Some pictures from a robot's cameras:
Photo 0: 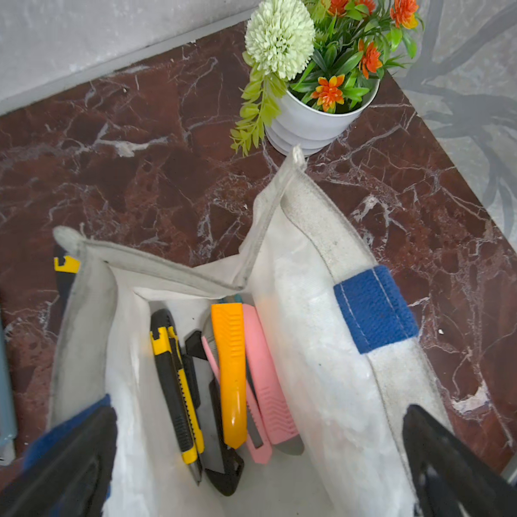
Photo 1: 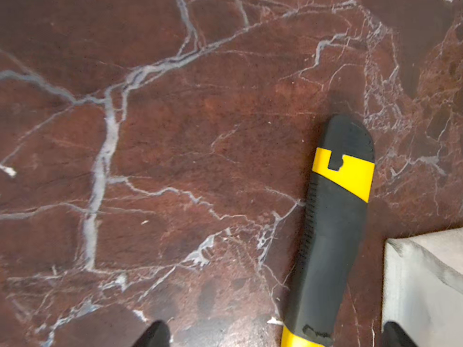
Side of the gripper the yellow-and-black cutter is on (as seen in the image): right
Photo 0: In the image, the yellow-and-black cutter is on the left.
